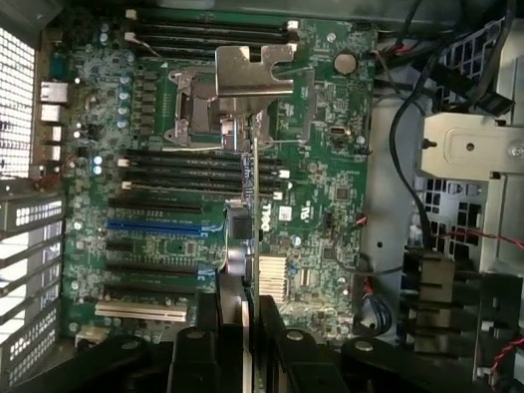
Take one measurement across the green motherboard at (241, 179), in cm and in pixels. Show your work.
Physical span ≈ 28.7 cm
Edge pixels: (63, 169), (364, 187)
Apparent span = √((364 − 63)² + (187 − 169)²) = 302 px
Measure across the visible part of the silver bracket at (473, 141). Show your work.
Physical span ≈ 4.8 cm
Edge pixels: (471, 180), (476, 115)
Apparent span = √((476 − 471)² + (180 − 115)²) = 65 px
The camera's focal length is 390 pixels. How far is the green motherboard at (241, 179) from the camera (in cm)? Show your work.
Distance = focal length × physical span / apparent span = 390 × 28.7 / 302 = 37.1 cm
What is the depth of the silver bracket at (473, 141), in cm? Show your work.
Distance = focal length × physical span / apparent span = 390 × 4.8 / 65 = 28.8 cm
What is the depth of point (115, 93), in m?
0.371
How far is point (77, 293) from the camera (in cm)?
38.2
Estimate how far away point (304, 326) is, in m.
0.374
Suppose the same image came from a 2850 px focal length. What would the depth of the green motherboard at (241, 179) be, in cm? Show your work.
Distance = focal length × physical span / apparent span = 2850 × 28.7 / 302 = 270.8 cm
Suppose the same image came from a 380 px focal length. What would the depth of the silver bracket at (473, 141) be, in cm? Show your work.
Distance = focal length × physical span / apparent span = 380 × 4.8 / 65 = 28.1 cm
